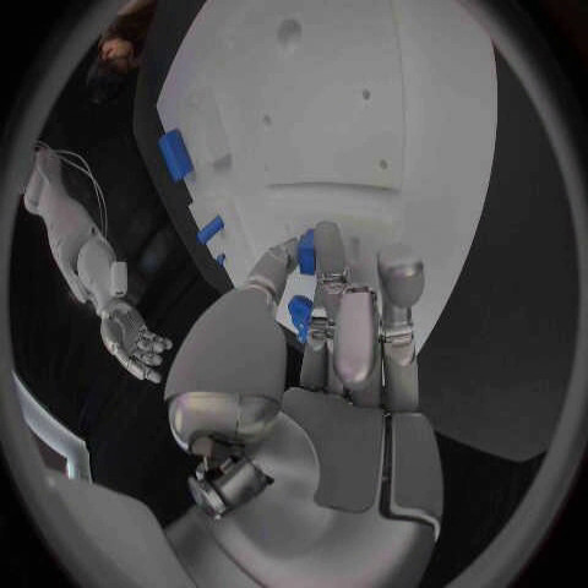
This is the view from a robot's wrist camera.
Distance of pixel (224, 212) from the lens?
Options: 19.7 centimetres | 40.1 centimetres
19.7 centimetres
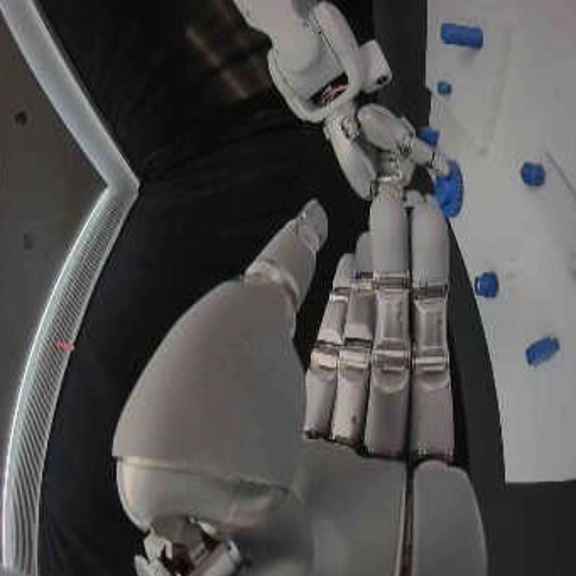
Distance of pixel (218, 107) from the lens?
Options: 47.5 centimetres | 124.2 centimetres | 76.8 centimetres | 29.4 centimetres
124.2 centimetres
